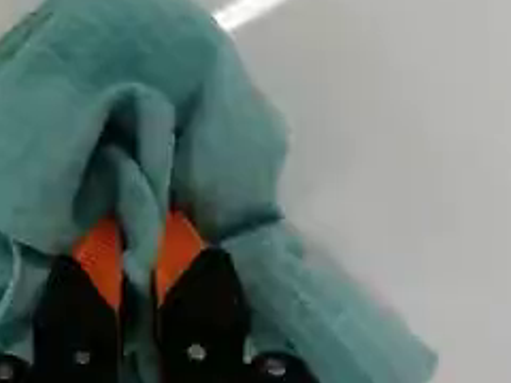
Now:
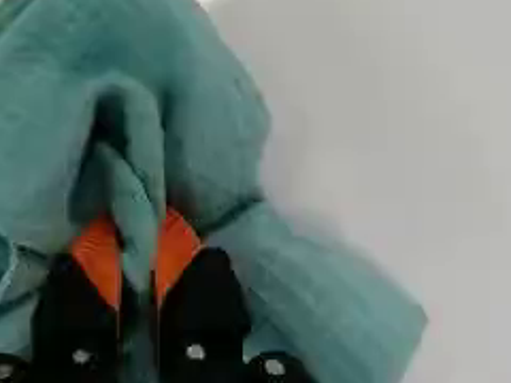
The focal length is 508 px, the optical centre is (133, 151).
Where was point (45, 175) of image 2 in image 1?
moved
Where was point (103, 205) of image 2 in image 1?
moved
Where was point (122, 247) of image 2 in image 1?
moved
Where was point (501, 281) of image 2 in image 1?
out of view
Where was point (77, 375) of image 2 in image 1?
on the gripper
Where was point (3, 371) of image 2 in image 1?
on the gripper
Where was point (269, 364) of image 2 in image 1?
on the gripper
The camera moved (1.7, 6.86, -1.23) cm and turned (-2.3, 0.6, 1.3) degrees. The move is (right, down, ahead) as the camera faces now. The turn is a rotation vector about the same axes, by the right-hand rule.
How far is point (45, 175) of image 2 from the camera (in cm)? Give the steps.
Same point in image 1: it moved, so can't triangulate
Depth: about 15.2 cm
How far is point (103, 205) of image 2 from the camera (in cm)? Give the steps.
Same point in image 1: it moved, so can't triangulate
Depth: about 16.1 cm
